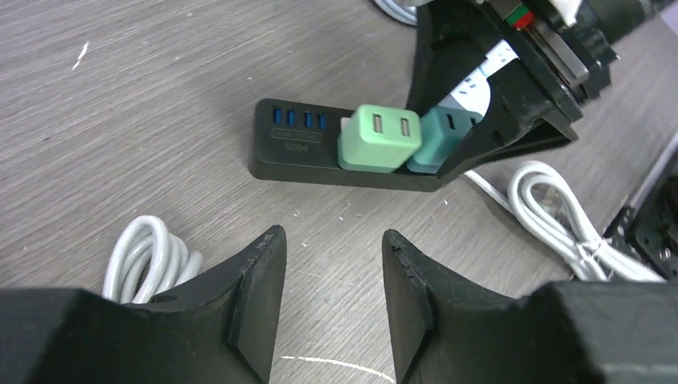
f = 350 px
Operator: Would you say the green plug is to the right of my fingertips? (Y/N)
Robot: Y.
Operator: Say left or right: where is the gripper relative to the black strip in the picture?
Robot: Right.
